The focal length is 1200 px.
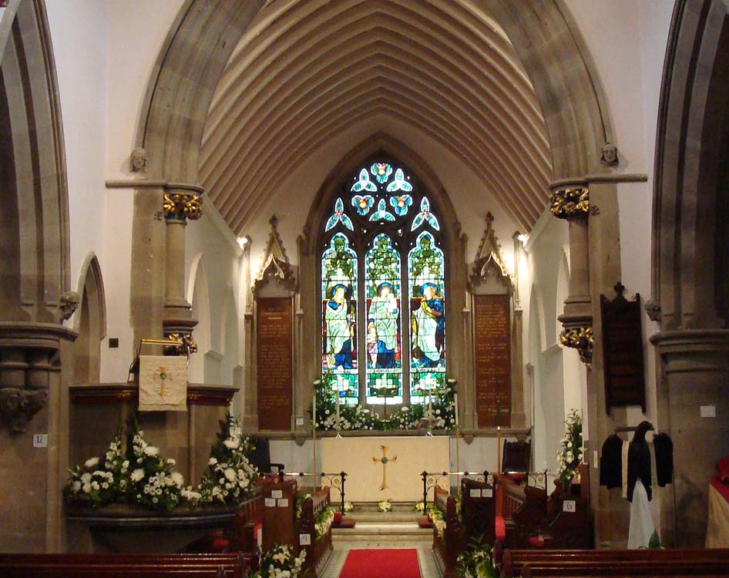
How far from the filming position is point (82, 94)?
10.3 metres

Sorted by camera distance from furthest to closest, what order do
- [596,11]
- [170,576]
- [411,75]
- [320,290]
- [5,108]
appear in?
1. [320,290]
2. [411,75]
3. [596,11]
4. [5,108]
5. [170,576]

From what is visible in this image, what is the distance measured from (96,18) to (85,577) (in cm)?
598

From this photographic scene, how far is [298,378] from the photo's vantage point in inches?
770

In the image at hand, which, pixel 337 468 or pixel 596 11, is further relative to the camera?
pixel 337 468

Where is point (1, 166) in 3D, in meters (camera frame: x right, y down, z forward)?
(-2.79, -0.95, 9.24)

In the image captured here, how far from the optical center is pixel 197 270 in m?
15.9

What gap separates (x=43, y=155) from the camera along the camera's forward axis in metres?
9.38

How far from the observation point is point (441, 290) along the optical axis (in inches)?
799

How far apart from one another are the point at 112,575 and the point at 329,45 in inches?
417

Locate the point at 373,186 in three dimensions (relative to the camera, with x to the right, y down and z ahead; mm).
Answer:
(151, -1750, 20365)

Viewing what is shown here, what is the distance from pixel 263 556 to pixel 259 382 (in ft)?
32.5

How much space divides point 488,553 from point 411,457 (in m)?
8.09

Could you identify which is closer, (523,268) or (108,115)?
(108,115)

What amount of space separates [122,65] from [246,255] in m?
8.71

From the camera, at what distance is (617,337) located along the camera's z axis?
10.4 m

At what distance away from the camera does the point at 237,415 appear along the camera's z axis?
18.5 meters

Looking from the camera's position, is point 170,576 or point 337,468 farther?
point 337,468

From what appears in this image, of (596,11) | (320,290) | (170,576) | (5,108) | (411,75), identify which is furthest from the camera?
(320,290)

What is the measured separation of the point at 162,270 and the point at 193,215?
0.63m

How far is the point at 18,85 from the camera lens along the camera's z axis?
29.2 ft

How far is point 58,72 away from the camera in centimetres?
965

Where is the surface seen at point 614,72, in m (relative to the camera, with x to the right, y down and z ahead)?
(2.29, -1.99, 10.90)
